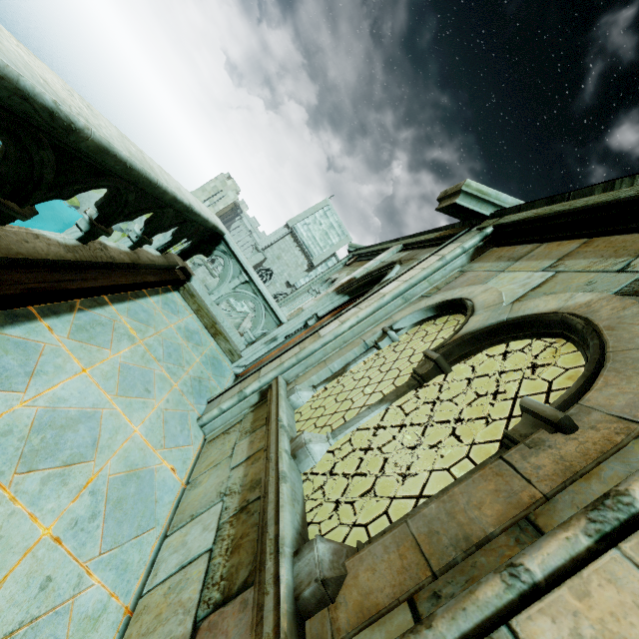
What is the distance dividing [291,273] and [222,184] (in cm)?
2953

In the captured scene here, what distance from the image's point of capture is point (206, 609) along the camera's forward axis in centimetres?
143

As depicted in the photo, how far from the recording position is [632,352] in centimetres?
131

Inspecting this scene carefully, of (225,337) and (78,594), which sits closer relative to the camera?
(78,594)

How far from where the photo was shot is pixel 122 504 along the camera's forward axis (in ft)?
6.72

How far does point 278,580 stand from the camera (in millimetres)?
1182

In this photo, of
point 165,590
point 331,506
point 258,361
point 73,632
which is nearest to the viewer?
point 73,632

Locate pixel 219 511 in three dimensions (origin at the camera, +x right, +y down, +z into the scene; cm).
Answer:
(-64, 123, 205)

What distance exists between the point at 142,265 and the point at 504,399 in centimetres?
1168

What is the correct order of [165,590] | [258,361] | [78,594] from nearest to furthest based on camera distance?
[78,594], [165,590], [258,361]

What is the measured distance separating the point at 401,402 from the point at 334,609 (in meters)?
1.26

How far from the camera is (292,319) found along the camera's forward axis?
6020 millimetres

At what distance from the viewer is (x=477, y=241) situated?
3.60m

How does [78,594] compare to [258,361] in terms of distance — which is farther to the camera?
[258,361]

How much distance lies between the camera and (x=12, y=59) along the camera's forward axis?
1138 millimetres

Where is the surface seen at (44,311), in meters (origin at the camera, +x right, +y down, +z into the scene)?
(-2.10, -0.06, 2.44)

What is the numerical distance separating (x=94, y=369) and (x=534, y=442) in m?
2.94

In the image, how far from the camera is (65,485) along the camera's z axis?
1.79 m

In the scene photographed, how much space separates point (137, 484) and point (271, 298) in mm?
4073

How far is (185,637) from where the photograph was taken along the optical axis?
1.36 metres

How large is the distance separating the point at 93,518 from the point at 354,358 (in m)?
2.25

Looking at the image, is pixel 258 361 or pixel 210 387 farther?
pixel 258 361

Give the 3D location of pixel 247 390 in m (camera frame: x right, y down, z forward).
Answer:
(-0.80, 0.79, 3.52)
